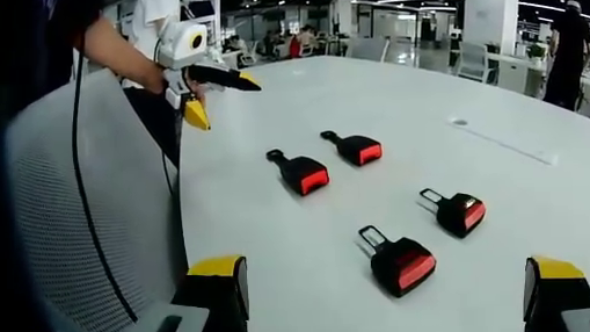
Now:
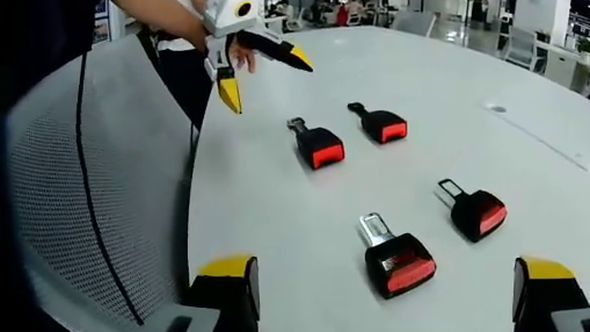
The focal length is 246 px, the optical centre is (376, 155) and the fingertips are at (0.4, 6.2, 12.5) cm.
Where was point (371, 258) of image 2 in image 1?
[377, 263]
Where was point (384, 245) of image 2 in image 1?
[385, 251]
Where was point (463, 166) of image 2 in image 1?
[438, 175]
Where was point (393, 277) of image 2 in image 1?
[402, 275]
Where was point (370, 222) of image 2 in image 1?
[367, 234]
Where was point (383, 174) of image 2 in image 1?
[367, 192]
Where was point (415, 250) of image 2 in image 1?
[416, 249]
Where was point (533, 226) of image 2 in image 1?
[511, 218]
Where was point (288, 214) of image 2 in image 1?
[286, 237]
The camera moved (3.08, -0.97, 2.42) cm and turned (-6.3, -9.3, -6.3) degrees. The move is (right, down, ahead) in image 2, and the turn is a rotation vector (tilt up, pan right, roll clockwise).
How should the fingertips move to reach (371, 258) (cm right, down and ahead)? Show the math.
Same point in image 1: (377, 263)
Lens distortion: small
Corrected for the turn = (377, 263) rotated by (6.3, 9.3, 6.3) degrees = (406, 235)
Disparity in x = 406 - 371 = 35 px
Pixels from centre = 406 - 376 = 30 px
Depth = (focal length * move right - pixels from centre * move ahead) / disparity = (246 * 3.08 - 30 * 2.42) / 35 = (757.68 - 72.6) / 35 = 685.08 / 35 = 19.6 cm
Right of the camera ~ -0.4 cm
Down from the camera ~ 8.7 cm
From the fingertips = (right, down, depth) - fingertips = (-0.4, 8.7, 19.6) - (0.4, 6.2, 12.5) = (-0.8, 2.5, 7.1) cm
If I closed now, would that point be between the fingertips? no
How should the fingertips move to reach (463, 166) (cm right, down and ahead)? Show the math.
Same point in image 1: (438, 175)
Lens distortion: too large to triangulate
Depth ~ 33.9 cm
Right of the camera ~ 12.5 cm
Down from the camera ~ 1.5 cm
From the fingertips = (right, down, depth) - fingertips = (12.5, 1.5, 33.9) - (0.4, 6.2, 12.5) = (12.1, -4.7, 21.4) cm
If I closed now, would that point be between the fingertips? no
